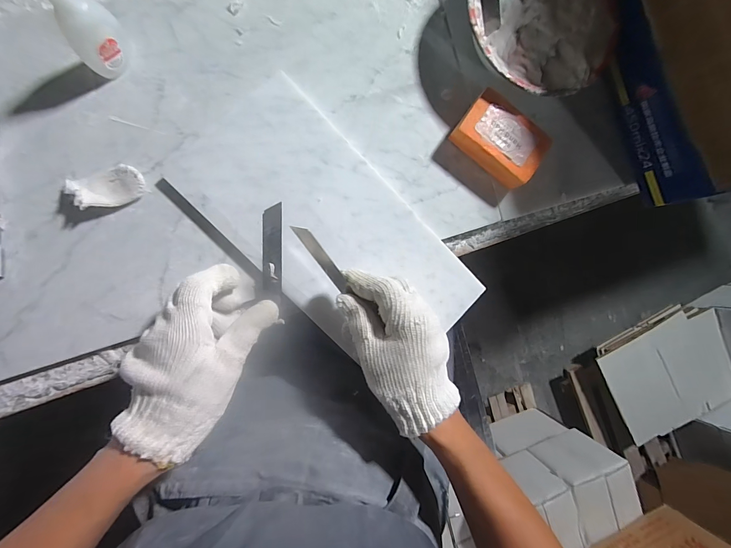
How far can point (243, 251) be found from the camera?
1.006 feet

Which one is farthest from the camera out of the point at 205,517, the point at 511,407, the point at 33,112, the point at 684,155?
the point at 511,407

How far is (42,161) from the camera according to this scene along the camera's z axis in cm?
28.8

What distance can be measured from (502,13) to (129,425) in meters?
0.48

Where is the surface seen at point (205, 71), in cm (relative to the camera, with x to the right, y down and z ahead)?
(-15.6, -19.7, 31.2)

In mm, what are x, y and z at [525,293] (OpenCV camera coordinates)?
(616, 75, 1230)

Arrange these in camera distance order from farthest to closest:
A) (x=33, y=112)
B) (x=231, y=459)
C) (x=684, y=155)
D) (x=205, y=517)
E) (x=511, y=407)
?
(x=511, y=407)
(x=684, y=155)
(x=33, y=112)
(x=231, y=459)
(x=205, y=517)

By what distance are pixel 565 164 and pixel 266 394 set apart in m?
0.42

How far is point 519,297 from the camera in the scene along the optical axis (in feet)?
4.04

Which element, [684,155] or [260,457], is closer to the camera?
[260,457]

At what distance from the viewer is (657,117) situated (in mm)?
354

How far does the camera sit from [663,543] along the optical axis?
72.4 centimetres

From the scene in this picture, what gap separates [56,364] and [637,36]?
669mm

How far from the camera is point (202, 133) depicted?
1.018 feet

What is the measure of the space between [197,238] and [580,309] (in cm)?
144.6

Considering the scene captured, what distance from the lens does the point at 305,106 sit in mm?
317

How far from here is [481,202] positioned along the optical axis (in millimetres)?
362

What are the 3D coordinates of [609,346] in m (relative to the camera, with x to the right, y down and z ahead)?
(0.864, 0.255, 1.132)

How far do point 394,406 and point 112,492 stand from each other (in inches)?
7.71

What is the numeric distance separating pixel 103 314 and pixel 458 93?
424 mm

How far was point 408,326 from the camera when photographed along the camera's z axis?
245 mm

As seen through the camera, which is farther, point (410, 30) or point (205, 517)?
point (410, 30)

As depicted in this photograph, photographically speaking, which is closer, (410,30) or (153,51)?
(153,51)
